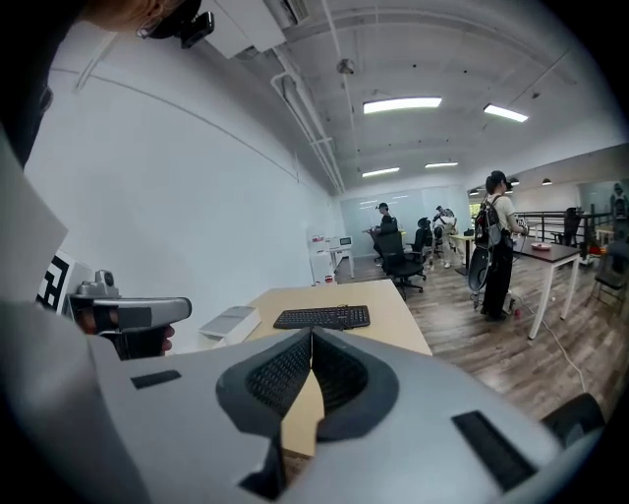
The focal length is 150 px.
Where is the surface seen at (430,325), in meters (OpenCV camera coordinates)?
(1.245, 0.751, 1.251)

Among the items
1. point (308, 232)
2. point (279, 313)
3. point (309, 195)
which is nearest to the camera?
point (279, 313)

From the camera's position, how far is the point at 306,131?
1.78 m

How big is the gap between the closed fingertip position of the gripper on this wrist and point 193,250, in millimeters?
840

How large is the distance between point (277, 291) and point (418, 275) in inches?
104.49

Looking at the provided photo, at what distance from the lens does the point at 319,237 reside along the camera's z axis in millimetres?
2222

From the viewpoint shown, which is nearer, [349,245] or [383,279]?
[383,279]

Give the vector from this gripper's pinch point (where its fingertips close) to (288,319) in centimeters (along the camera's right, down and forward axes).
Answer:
(-11.5, 25.4, 56.1)

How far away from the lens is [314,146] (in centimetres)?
217.0

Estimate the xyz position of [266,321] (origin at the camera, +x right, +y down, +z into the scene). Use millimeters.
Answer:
(-245, 344, 711)

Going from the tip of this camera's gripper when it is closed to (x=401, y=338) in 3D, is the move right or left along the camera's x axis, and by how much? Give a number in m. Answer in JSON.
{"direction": "right", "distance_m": 0.303}

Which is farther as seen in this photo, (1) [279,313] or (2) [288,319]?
(1) [279,313]

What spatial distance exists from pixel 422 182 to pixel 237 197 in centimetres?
540.1

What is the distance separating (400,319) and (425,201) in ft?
17.12

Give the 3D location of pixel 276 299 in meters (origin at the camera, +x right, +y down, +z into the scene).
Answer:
(-0.257, 0.308, 0.976)

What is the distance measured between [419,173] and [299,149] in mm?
4009

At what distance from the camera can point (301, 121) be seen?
154.5 centimetres

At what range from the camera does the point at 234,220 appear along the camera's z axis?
965mm

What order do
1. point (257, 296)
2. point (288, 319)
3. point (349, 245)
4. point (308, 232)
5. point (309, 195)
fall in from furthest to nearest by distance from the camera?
point (349, 245)
point (309, 195)
point (308, 232)
point (257, 296)
point (288, 319)

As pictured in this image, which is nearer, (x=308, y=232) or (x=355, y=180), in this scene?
(x=308, y=232)

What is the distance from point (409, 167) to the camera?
392.3 cm

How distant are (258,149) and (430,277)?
132.86 inches

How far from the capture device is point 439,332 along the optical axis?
3.659ft

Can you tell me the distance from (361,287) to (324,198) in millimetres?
3568

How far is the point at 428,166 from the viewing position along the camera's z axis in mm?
3590

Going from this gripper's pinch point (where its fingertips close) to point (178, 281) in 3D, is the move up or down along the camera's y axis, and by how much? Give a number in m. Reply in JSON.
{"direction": "down", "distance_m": 0.072}

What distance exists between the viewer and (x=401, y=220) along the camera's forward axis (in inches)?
173.17
